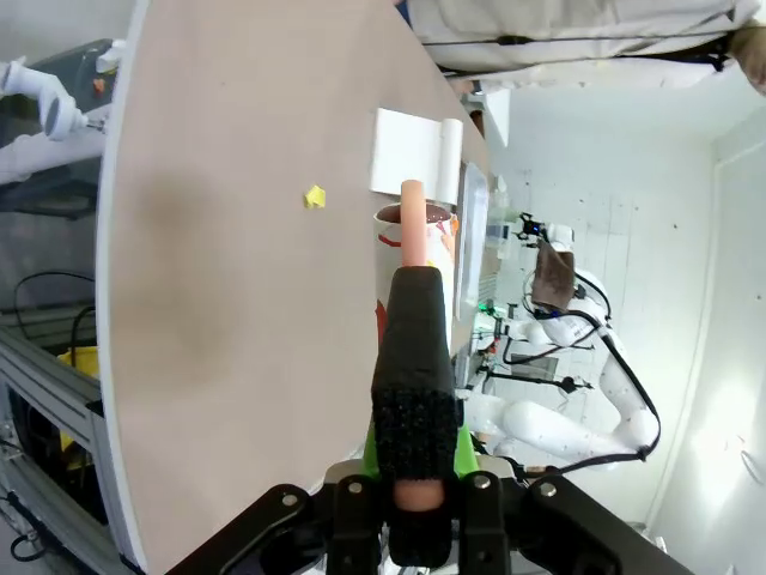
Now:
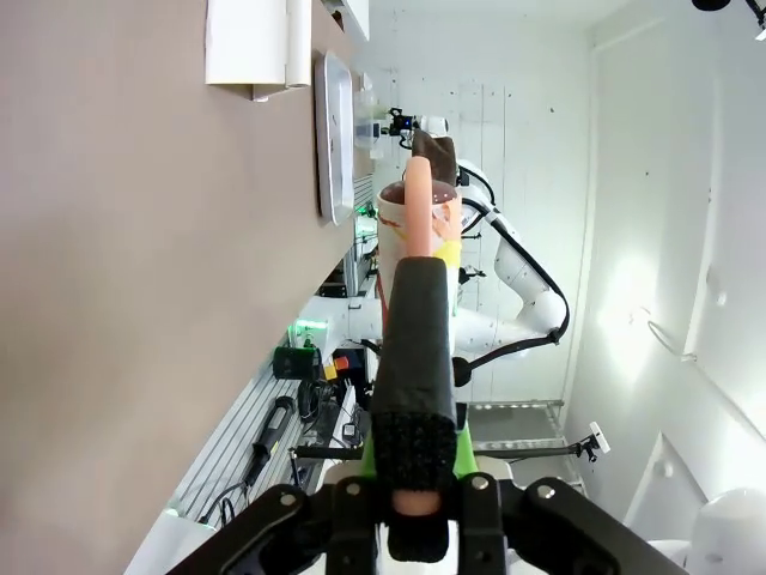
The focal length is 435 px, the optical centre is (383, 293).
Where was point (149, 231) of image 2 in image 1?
[314, 302]
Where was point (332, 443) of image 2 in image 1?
hidden
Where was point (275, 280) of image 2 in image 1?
hidden
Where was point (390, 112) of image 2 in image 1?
[521, 216]
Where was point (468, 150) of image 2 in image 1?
[592, 262]
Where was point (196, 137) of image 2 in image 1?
[358, 232]
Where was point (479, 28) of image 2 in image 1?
[611, 138]
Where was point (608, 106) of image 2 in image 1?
[728, 225]
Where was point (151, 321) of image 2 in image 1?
[302, 372]
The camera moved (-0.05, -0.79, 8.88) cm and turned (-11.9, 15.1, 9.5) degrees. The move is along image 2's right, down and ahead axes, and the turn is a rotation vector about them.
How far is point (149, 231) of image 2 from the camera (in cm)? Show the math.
In image 1: (314, 302)
Lens distortion: too large to triangulate
Depth ≈ 29.8 cm
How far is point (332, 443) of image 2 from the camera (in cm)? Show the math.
In image 1: hidden, so can't triangulate
Depth ≈ 117.1 cm
